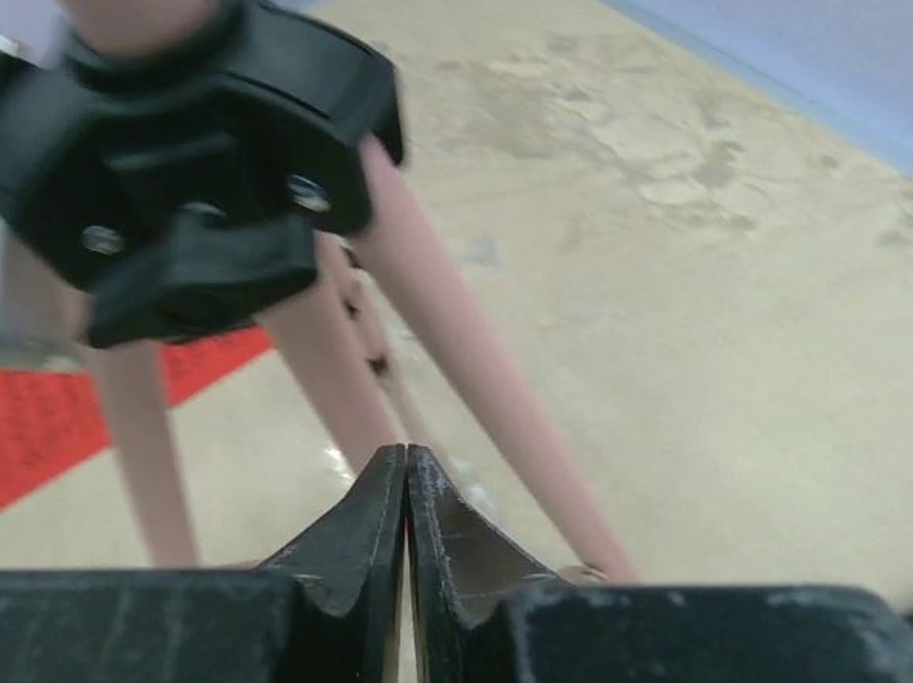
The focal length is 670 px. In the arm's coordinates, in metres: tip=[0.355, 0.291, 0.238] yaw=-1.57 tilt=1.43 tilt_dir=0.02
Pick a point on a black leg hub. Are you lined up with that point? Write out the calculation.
Black leg hub: at (190, 156)
Going straight down, the gripper lands at: (399, 496)
Gap right in the picture ≈ -0.016 m
Gap up in the picture ≈ 0.012 m
Picture right, in the arm's axes = (cos(yaw), sin(yaw)) = (cos(-1.57), sin(-1.57)) = (0.001, -1.000)
Picture up, in the arm's axes = (-sin(yaw), cos(yaw)) = (1.000, 0.001)
Move = gap right · picture right + gap up · picture up = -0.016 · (0.001, -1.000) + 0.012 · (1.000, 0.001) = (0.012, 0.016) m
New position = tip + move = (0.355, 0.291) + (0.012, 0.016) = (0.367, 0.307) m
Length of the move = √(0.012² + 0.016²) = 0.02000 m
Lined up (within 0.02 m)? 0.02000 ≥ 0.02, so no
